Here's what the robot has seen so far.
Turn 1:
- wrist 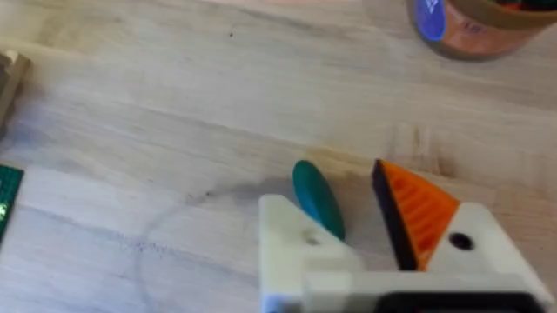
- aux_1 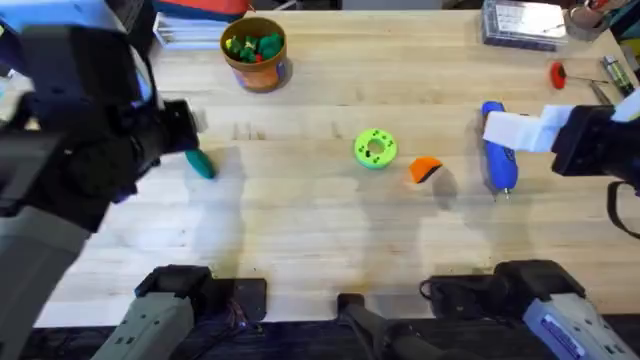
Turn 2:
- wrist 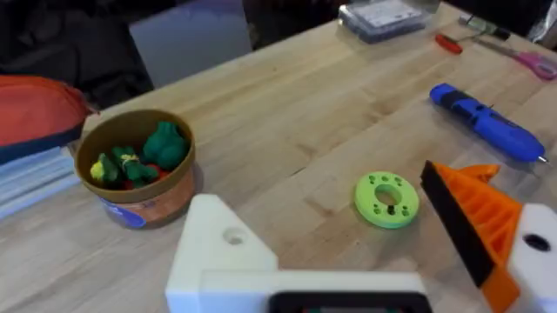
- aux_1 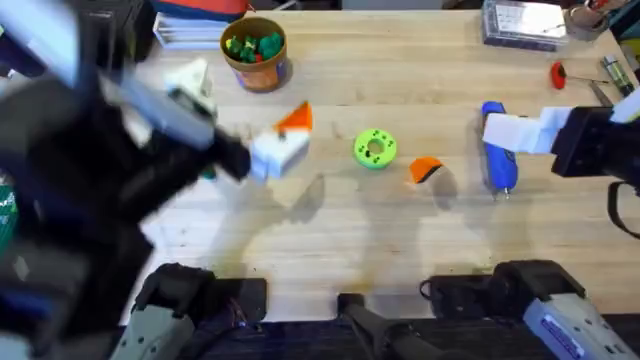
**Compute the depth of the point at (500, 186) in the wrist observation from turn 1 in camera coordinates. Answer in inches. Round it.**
13 inches

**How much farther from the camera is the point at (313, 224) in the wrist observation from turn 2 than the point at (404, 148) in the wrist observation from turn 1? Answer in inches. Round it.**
4 inches

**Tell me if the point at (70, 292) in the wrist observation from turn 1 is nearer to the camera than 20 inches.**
yes

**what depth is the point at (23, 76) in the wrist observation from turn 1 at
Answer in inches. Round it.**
15 inches

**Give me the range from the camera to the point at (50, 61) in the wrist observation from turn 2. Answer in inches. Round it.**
46 inches

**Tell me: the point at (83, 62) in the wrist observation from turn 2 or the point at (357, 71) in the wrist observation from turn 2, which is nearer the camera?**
the point at (357, 71) in the wrist observation from turn 2

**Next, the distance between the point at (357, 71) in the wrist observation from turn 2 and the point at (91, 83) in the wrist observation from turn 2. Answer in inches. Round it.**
48 inches

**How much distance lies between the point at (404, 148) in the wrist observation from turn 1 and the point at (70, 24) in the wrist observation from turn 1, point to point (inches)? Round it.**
16 inches

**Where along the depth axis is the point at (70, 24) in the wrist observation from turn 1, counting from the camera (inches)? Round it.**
15 inches

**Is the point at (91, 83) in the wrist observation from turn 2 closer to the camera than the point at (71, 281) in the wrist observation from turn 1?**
no

